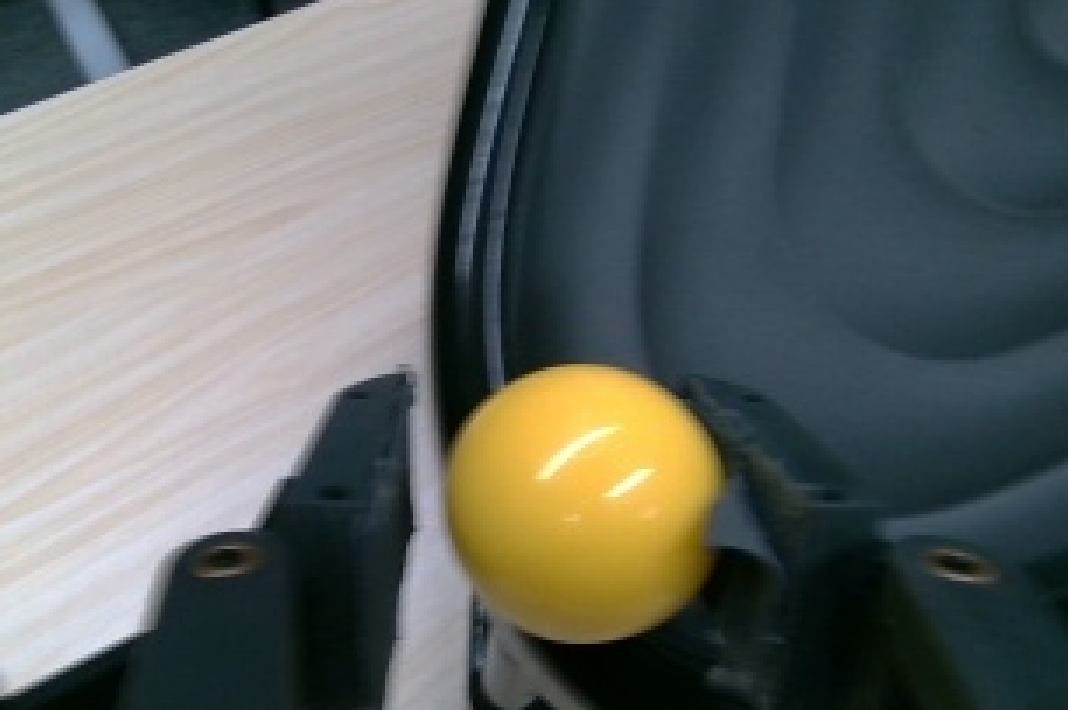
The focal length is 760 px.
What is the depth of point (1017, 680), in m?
0.052
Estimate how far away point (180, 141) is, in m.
0.307
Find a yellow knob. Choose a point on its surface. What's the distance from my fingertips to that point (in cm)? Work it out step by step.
Where the fingertips would meet: pixel (547, 449), depth ≈ 11.4 cm
Yellow knob: pixel (583, 463), depth ≈ 8.3 cm
Ahead = object depth - fingertip depth = 8.3 - 11.4 = -3.1 cm
Right of the fingertips ≈ 0.1 cm
Down from the fingertips ≈ 0.0 cm
Distance = √(ahead² + right² + down²) = √((-3.1)² + 0.1² + 0.0²) = 3.1 cm
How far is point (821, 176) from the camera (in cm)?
15.3
